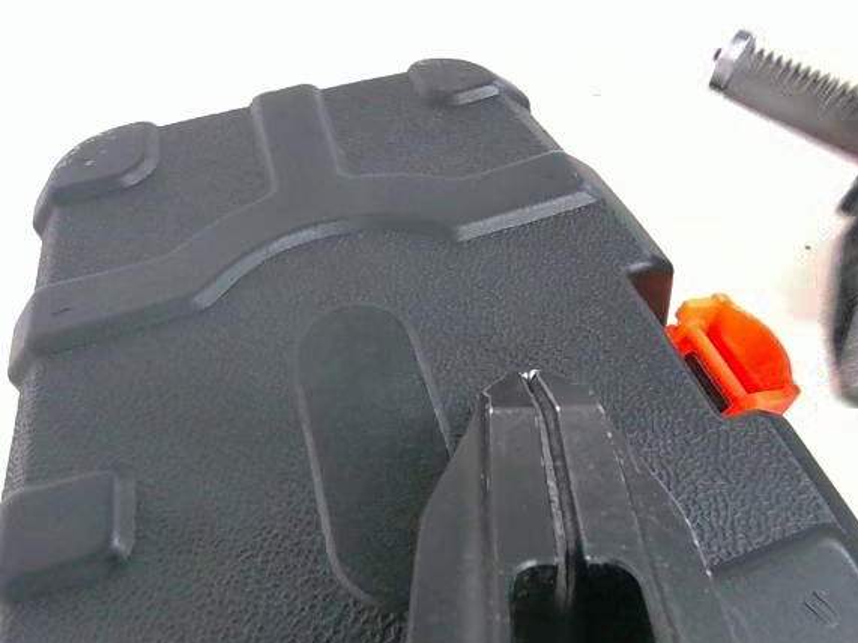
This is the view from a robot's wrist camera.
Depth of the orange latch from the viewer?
Roughly 0.110 m.
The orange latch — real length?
Roughly 0.026 m.
